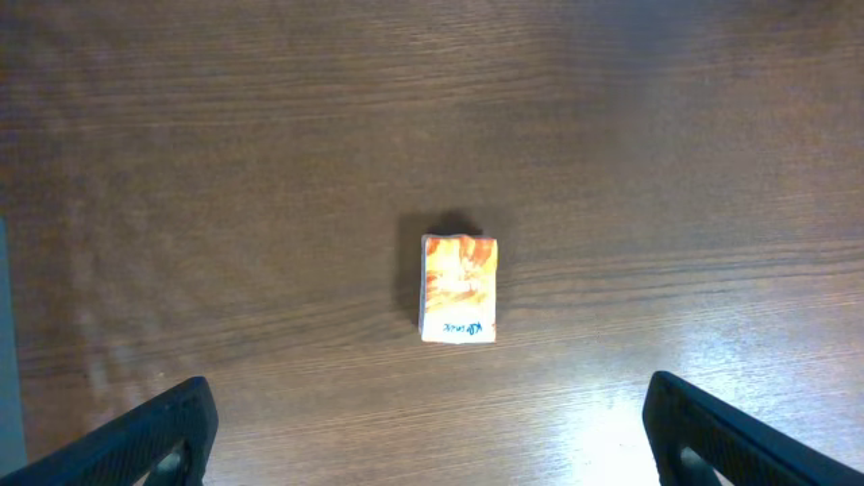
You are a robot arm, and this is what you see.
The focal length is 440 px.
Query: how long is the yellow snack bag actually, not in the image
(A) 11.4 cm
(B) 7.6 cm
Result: B
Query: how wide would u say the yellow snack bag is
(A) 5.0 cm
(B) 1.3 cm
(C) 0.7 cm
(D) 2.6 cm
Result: A
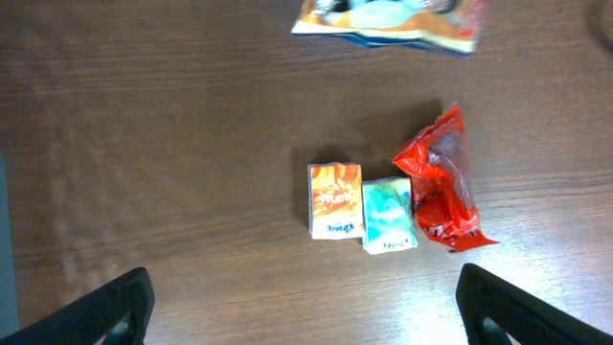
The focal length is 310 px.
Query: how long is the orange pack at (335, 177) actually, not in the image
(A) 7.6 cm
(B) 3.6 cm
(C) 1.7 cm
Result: A
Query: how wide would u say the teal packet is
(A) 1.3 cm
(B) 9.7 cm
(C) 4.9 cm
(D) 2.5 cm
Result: C
